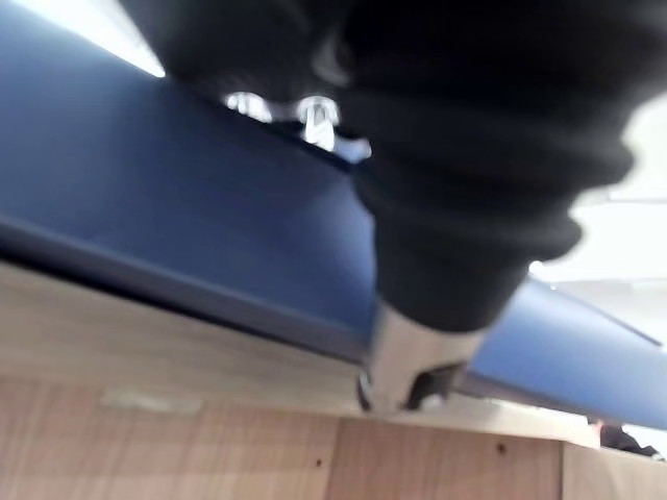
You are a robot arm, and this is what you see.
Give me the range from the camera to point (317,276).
The image puts point (317,276) at a depth of 6.8 cm.
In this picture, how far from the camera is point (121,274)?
From where the picture was taken, point (121,274) is about 5.3 cm away.
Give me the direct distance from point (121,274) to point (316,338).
The segment joining point (121,274) and point (316,338) has a length of 3.9 cm.
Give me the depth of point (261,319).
The distance between the lens and point (261,319) is 6.4 cm.
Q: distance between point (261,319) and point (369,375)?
A straight line from point (261,319) to point (369,375) would be 3.2 cm long.
